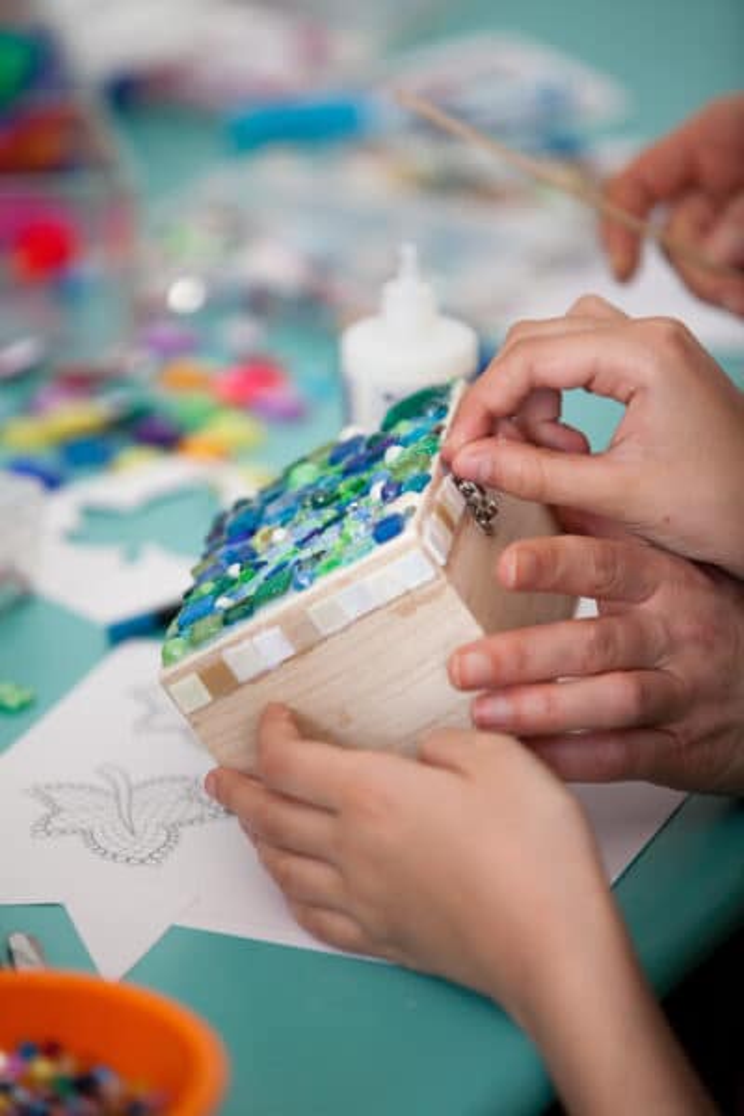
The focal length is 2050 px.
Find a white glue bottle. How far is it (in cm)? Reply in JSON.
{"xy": [402, 346], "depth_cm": 71.8}
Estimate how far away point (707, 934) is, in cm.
59.8
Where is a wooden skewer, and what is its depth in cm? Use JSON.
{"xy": [560, 183], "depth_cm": 73.0}
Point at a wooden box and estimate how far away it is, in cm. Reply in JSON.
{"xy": [356, 599], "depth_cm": 57.3}
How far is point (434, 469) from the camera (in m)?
0.600
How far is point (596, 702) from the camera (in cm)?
59.4
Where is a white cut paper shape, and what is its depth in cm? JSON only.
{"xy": [110, 579], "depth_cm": 78.5}
